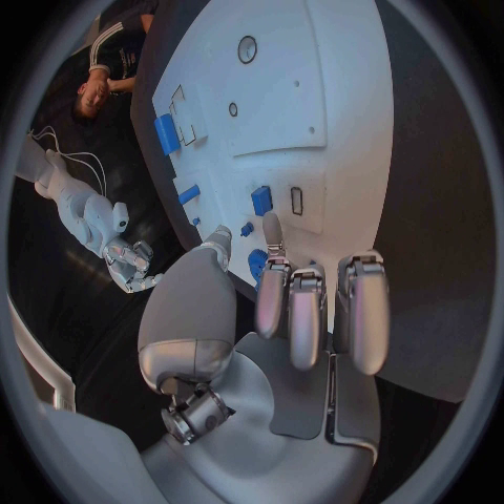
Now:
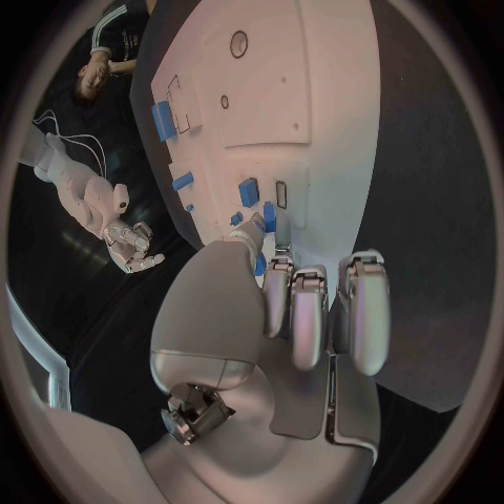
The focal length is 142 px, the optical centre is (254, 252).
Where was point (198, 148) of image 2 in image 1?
[205, 160]
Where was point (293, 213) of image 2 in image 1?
[309, 219]
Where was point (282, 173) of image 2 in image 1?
[298, 179]
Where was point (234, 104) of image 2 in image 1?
[243, 111]
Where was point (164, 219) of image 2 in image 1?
[168, 236]
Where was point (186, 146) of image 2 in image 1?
[191, 158]
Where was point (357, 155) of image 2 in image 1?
[373, 156]
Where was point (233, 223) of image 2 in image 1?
[244, 234]
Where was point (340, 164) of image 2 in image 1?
[357, 166]
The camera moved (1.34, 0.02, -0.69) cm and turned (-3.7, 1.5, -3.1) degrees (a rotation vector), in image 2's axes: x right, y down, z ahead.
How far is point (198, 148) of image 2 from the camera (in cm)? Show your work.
Same point in image 1: (205, 160)
Lens distortion: too large to triangulate
Depth by eye ≈ 19.6 cm
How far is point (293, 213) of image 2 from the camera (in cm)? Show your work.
Same point in image 1: (309, 219)
Lens distortion: too large to triangulate
Depth by eye ≈ 14.2 cm
